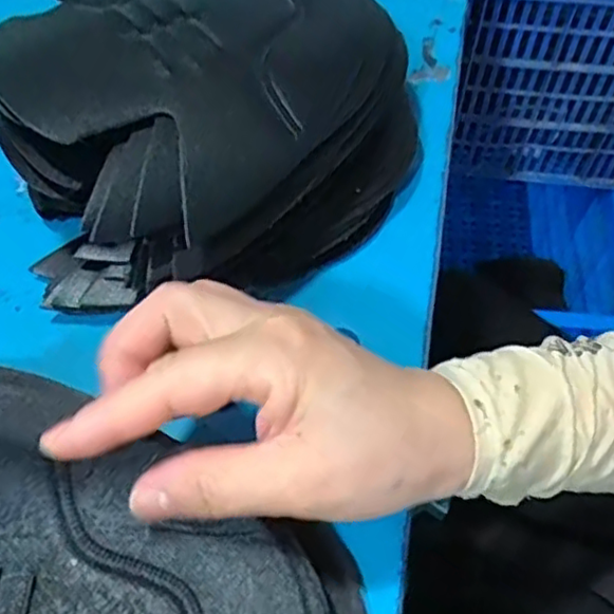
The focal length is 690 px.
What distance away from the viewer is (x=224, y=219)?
300 mm

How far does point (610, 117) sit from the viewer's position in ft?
2.809

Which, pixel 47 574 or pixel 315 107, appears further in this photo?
pixel 315 107

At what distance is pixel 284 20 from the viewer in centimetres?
33.4

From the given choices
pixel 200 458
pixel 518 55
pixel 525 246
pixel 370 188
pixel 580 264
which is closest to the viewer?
pixel 200 458

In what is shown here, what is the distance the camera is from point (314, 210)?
33.2cm

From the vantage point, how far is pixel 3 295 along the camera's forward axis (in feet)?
1.132

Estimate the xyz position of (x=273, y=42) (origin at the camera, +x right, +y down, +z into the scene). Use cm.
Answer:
(-1.6, -12.3, 32.2)

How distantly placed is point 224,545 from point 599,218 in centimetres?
87.0

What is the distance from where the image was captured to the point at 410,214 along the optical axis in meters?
0.378

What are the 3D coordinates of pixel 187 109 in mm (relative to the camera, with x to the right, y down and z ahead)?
(-51, -85, 299)

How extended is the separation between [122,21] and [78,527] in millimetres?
219

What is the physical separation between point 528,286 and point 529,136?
29.8cm

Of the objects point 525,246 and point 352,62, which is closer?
point 352,62

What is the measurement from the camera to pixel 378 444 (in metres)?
0.218

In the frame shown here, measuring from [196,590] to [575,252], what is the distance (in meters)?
0.952

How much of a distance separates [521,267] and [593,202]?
157 millimetres

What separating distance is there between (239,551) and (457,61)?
0.336 meters

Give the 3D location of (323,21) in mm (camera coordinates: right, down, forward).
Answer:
(8, -141, 341)

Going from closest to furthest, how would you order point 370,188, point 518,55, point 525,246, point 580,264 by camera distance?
point 370,188 → point 518,55 → point 580,264 → point 525,246

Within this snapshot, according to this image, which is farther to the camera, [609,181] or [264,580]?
[609,181]

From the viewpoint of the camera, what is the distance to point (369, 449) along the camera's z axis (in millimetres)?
218

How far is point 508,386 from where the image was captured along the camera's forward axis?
246 mm
